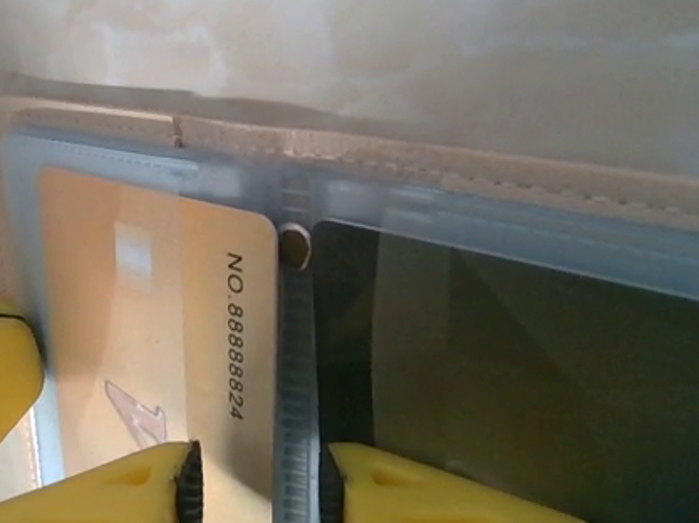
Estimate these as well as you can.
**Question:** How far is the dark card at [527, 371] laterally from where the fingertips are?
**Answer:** Right by 2.7cm.

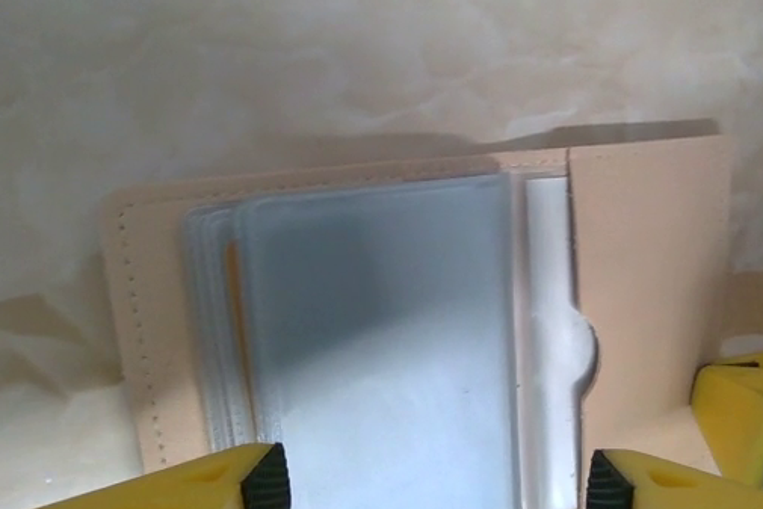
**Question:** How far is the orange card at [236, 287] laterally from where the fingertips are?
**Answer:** Left by 4.0cm.

